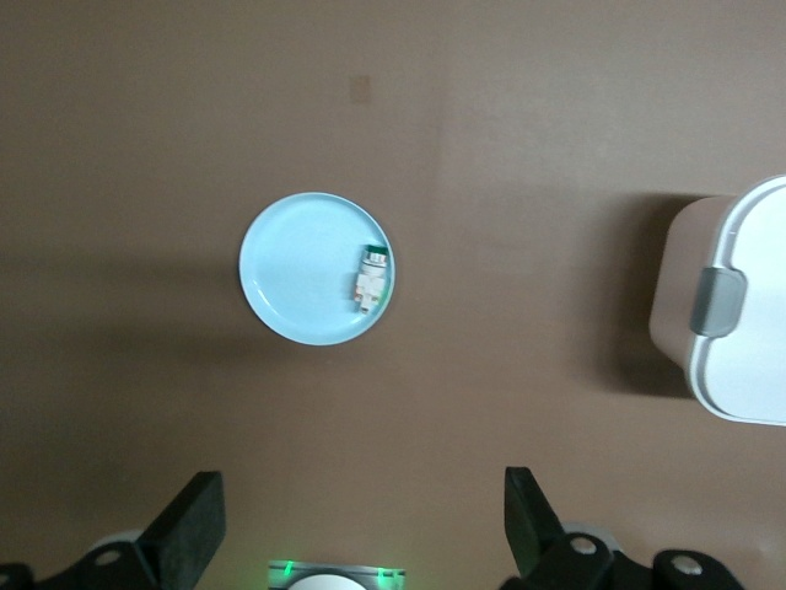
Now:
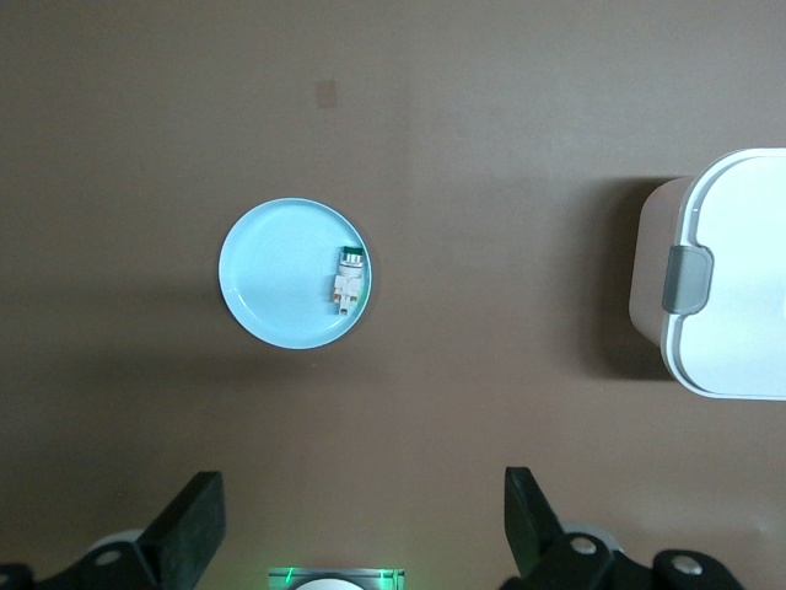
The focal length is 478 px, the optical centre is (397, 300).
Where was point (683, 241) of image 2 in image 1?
[717, 263]
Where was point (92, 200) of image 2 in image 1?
[115, 183]
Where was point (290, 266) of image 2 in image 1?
[312, 261]
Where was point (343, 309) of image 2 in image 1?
[363, 307]
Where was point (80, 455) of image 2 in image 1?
[87, 438]
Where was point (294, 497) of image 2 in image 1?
[300, 491]
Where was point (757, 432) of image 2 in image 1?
[766, 453]
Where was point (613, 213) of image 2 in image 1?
[641, 227]
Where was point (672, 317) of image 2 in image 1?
[699, 339]
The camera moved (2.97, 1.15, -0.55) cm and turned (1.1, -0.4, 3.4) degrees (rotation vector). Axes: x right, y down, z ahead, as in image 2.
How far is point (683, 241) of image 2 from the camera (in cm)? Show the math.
Same point in image 1: (717, 263)
Lens distortion: small
Corrected for the turn = (717, 263) rotated by (-1.1, 0.4, -3.4) degrees = (719, 253)
Parallax in x = 719 - 683 = 36 px
Pixels from centre = 719 - 397 = 322 px
Depth = (focal length * move right - pixels from centre * move ahead) / parallax = (478 * 2.97 - 322 * (-0.55)) / 36 = (1419.66 - (-177.1)) / 36 = 1596.76 / 36 = 44.4 cm
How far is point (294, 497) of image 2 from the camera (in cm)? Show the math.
Same point in image 1: (300, 491)
Lens distortion: small
Corrected for the turn = (300, 491) rotated by (-1.1, 0.4, -3.4) degrees = (315, 507)
Parallax in x = 315 - 294 = 21 px
Pixels from centre = 315 - 397 = -82 px
Depth = (focal length * move right - pixels from centre * move ahead) / parallax = (478 * 2.97 - (-82) * (-0.55)) / 21 = (1419.66 - 45.1) / 21 = 1374.56 / 21 = 65.5 cm
